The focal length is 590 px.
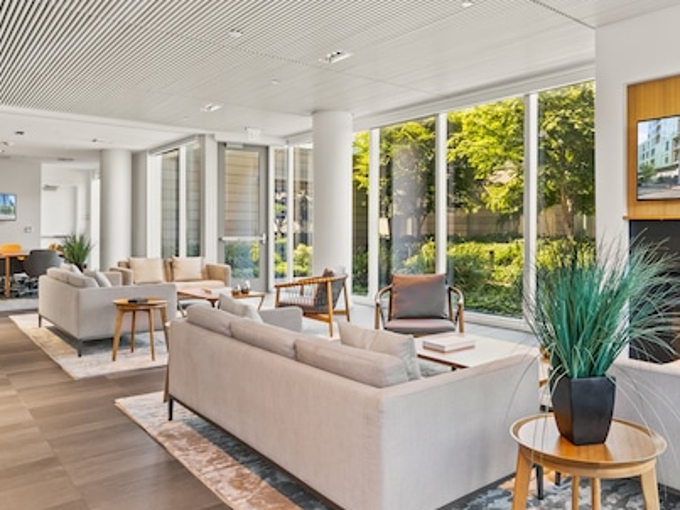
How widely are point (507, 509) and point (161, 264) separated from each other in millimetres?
7290

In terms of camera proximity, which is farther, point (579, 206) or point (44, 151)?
point (44, 151)

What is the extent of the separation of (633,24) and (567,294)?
352 centimetres

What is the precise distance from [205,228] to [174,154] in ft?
7.33

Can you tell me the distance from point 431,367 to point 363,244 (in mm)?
4965

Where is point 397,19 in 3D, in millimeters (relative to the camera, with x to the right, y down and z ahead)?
(472, -1919, 4665)

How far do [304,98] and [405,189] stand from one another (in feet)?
6.23

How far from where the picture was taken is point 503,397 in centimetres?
247

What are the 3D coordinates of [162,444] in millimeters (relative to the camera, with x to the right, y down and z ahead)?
(-985, 1071, 3530)

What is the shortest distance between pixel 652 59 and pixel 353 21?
240 centimetres

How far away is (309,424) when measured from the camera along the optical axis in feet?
8.01

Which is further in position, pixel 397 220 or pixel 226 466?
pixel 397 220

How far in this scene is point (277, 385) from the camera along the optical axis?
8.77 ft

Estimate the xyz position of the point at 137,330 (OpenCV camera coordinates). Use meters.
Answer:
(-2.15, 0.80, 6.70)

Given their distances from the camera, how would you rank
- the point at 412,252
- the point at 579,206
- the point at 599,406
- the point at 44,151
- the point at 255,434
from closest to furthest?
the point at 599,406 < the point at 255,434 < the point at 579,206 < the point at 412,252 < the point at 44,151

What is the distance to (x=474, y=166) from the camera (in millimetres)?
7200

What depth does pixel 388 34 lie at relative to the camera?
5059mm

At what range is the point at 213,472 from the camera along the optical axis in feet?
10.2

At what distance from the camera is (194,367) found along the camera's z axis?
3585 millimetres

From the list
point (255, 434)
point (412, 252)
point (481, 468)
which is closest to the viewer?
point (481, 468)

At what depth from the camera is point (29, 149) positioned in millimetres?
12968

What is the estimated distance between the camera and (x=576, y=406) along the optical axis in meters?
1.89

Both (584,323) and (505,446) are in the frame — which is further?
(505,446)
